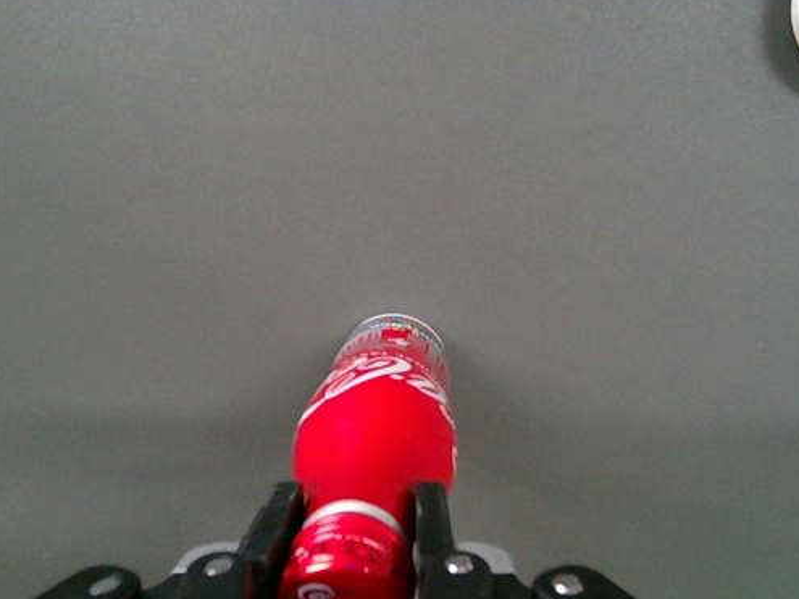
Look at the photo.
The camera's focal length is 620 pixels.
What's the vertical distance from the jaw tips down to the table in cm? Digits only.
14.7
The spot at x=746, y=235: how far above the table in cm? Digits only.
0.0
